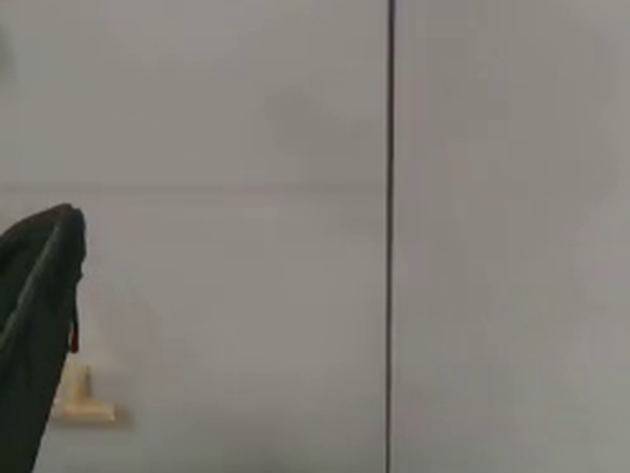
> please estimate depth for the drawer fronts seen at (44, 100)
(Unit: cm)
33.8 cm
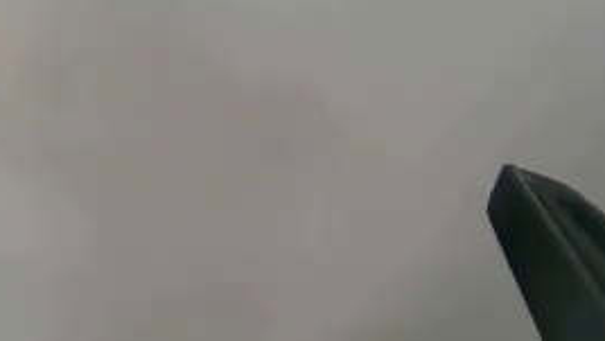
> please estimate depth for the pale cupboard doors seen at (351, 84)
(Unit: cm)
33.1 cm
